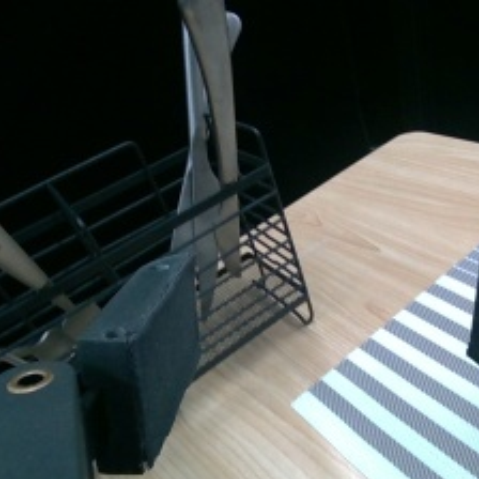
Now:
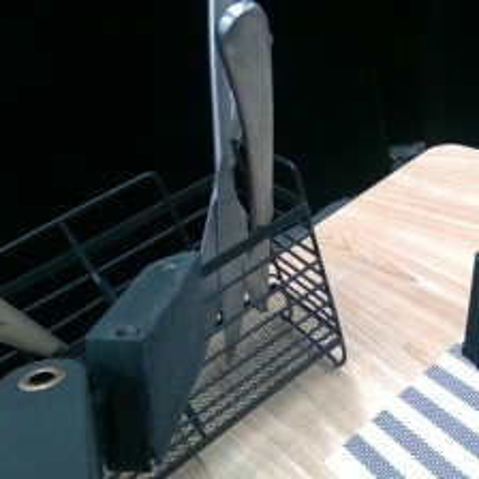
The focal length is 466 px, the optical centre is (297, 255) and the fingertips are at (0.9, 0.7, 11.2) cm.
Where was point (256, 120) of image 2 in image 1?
[216, 78]
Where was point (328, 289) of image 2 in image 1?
[297, 261]
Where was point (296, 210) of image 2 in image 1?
[258, 171]
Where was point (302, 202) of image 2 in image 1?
[264, 163]
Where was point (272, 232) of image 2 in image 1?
[239, 188]
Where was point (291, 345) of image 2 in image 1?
[262, 306]
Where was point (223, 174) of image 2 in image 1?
[197, 144]
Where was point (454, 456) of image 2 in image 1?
[417, 401]
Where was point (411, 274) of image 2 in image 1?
[375, 245]
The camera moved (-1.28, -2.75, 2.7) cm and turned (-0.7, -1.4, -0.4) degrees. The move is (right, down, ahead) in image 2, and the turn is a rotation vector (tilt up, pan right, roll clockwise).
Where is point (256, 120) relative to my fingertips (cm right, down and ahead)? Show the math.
Match in image 1: (216, 78)
Lens distortion: small
Without the rotation = (216, 78) rotated by (0.7, 1.4, 0.4) degrees = (229, 72)
Shift in y = 72 - 120 = -48 px
Pixels from centre = 72 - 255 = -183 px
Depth = (focal length * move down - pixels from centre * move ahead) / shift = (466 * (-2.75) - (-183) * 2.7) / (-48) = (-1281.5 - (-494.1)) / (-48) = -787.4 / (-48) = 16.4 cm
Right of the camera = (x - centre x) * depth / focal length = (256 - 297) * 16.4 / 466 = -1.4 cm
Down from the camera = (y - centre y) * depth / focal length = (120 - 255) * 16.4 / 466 = -4.8 cm
Offset = (right, down, depth) - fingertips = (-1.4, -4.8, 16.4) - (0.9, 0.7, 11.2) = (-2.3, -5.5, 5.2) cm
Would closing now pinch that exact spot? no
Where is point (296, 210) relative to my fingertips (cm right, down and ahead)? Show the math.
Match in image 1: (258, 171)
Lens distortion: small
Without the rotation = (258, 171) rotated by (0.7, 1.4, 0.4) degrees = (270, 165)
Shift in y = 165 - 210 = -45 px
Pixels from centre = 165 - 255 = -90 px
Depth = (focal length * move down - pixels from centre * move ahead) / shift = (466 * (-2.75) - (-90) * 2.7) / (-45) = (-1281.5 - (-243)) / (-45) = -1038.5 / (-45) = 23.1 cm
Right of the camera = (x - centre x) * depth / focal length = (296 - 297) * 23.1 / 466 = 0.0 cm
Down from the camera = (y - centre y) * depth / focal length = (210 - 255) * 23.1 / 466 = -2.2 cm
Offset = (right, down, depth) - fingertips = (0.0, -2.2, 23.1) - (0.9, 0.7, 11.2) = (-0.9, -2.9, 11.9) cm
Would closing now pinch that exact spot? no
